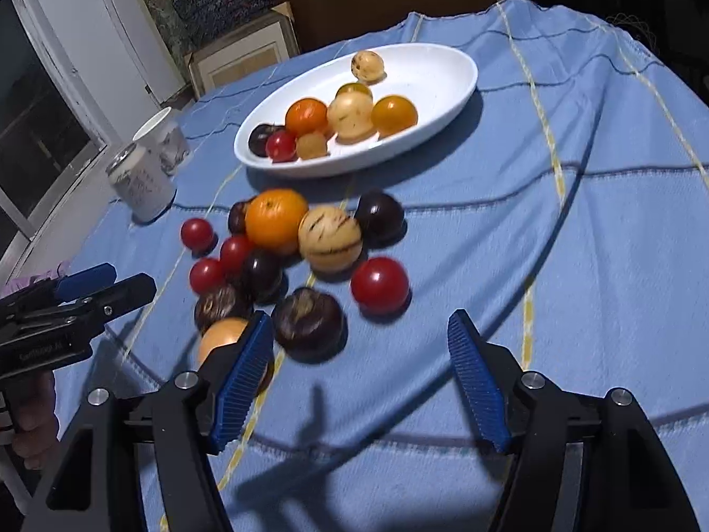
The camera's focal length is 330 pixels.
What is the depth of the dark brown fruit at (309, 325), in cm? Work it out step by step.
Actual span ≈ 3.8 cm
Edges: (283, 348), (338, 302)
Span in pixels = √((338 - 283)² + (348 - 302)²) = 72 px
Distance = focal length · actual span / span in pixels = 330 · 3.8 / 72 = 17.4 cm
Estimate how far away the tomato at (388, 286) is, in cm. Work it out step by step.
Actual span ≈ 3.0 cm
Edges: (351, 292), (409, 283)
Span in pixels = √((409 - 351)² + (292 - 283)²) = 59 px
Distance = focal length · actual span / span in pixels = 330 · 3.0 / 59 = 16.8 cm
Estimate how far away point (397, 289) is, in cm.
15.9
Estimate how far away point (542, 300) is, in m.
0.14
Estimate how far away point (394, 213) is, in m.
0.20
